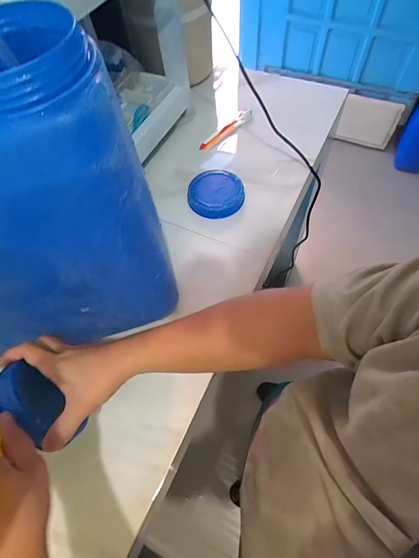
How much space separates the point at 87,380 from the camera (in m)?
0.344

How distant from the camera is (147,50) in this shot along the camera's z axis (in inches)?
29.40

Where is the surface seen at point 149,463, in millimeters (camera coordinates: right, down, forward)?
(-88, 269, 458)

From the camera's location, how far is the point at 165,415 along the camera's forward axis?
498 millimetres

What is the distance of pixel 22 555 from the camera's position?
0.788 feet

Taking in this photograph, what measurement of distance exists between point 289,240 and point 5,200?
0.725 meters

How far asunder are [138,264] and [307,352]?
9.07 inches

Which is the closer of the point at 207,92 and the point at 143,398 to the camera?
the point at 143,398

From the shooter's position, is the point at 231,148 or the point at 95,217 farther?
the point at 231,148

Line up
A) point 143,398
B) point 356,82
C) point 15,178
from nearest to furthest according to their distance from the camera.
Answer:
point 15,178
point 143,398
point 356,82

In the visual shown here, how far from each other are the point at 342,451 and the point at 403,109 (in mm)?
2075

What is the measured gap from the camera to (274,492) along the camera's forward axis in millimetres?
327

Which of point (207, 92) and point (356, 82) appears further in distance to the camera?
point (356, 82)

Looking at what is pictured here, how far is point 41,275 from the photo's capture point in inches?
13.16

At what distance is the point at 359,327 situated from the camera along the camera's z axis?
0.282 metres

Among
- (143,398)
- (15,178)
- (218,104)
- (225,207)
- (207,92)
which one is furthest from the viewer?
(218,104)

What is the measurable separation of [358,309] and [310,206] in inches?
21.59

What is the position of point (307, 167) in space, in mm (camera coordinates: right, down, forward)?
(218, -246, 695)

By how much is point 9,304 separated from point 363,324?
0.378m

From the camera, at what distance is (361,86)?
158.9 cm

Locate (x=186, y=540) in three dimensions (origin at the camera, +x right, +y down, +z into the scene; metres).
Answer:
(-0.080, 0.918, 1.098)

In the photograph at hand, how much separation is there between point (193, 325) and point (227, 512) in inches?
44.58

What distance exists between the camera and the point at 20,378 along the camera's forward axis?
1.168 feet
